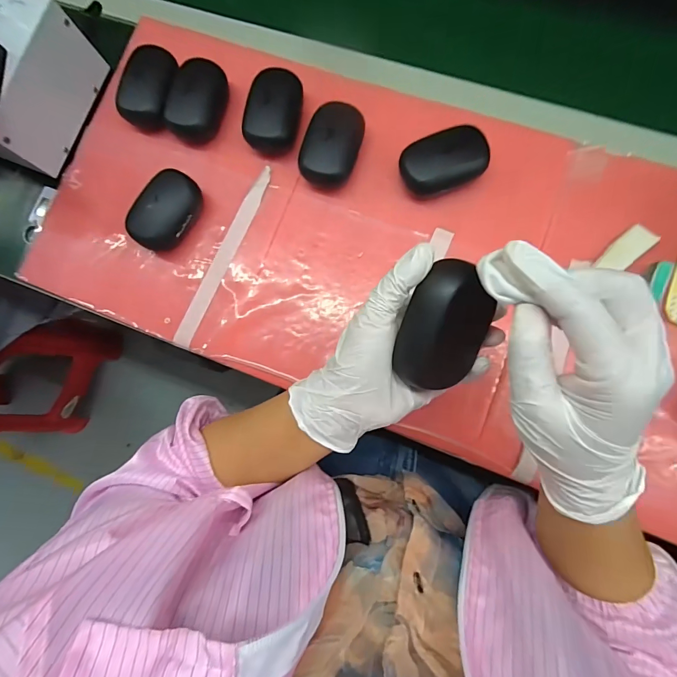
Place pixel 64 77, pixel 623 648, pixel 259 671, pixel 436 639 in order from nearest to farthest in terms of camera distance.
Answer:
pixel 259 671 < pixel 436 639 < pixel 623 648 < pixel 64 77

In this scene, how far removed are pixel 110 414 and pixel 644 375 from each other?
143.2 cm

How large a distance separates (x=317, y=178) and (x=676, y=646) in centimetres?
46.7

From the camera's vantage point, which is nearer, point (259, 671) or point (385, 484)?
point (259, 671)

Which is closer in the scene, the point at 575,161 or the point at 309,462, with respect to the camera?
the point at 309,462

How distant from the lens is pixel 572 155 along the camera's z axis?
367mm

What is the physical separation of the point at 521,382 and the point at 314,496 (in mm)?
160

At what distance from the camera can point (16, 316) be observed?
851mm

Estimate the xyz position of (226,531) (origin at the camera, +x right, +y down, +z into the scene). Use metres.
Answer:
(-0.076, 0.130, 0.243)

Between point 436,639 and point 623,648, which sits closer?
point 436,639

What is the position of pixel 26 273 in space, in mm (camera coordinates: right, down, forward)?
(-363, -76, 417)

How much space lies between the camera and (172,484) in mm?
270

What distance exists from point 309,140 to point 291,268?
0.13 m

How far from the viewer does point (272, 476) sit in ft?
0.94

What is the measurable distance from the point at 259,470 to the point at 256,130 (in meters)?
0.34

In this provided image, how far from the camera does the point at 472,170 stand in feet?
1.14

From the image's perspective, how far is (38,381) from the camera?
1.28 meters

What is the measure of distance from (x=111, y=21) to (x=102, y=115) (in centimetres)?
10.8

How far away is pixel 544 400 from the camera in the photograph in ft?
0.60

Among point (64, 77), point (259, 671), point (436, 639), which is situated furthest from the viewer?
point (64, 77)

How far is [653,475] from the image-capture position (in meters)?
0.33

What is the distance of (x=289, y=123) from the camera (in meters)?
0.38

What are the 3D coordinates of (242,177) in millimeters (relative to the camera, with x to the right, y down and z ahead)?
(-111, -185, 413)
